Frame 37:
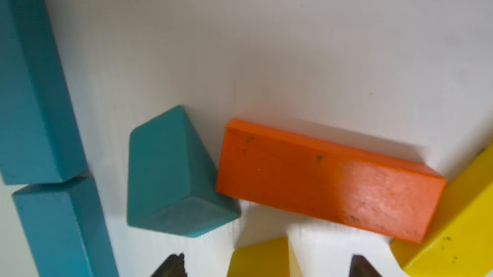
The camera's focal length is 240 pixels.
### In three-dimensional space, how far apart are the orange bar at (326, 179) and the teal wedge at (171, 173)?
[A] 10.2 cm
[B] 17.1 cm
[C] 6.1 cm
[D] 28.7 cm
C

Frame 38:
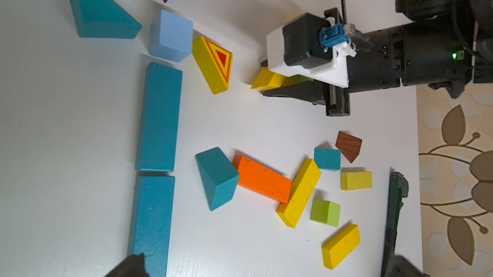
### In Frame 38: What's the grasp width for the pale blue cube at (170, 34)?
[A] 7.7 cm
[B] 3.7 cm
B

